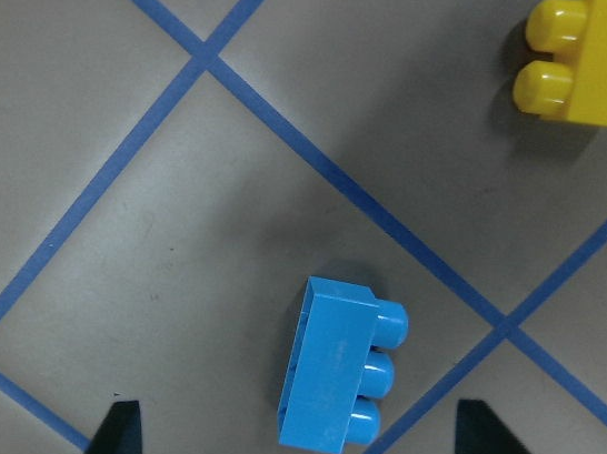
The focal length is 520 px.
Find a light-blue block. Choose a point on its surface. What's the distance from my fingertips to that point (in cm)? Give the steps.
Where the fingertips would meet: pixel (301, 408), depth ≈ 16.0 cm
Light-blue block: pixel (337, 371), depth ≈ 29.0 cm
Ahead = object depth - fingertip depth = 29.0 - 16.0 = 13.0 cm
Right of the fingertips ≈ 3.0 cm
Down from the fingertips ≈ 2.5 cm
Straight-line distance = √(ahead² + right² + down²) = √(13.0² + 3.0² + 2.5²) = 13.6 cm
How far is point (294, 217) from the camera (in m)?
0.30
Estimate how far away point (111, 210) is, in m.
0.30
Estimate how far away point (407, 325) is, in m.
0.29
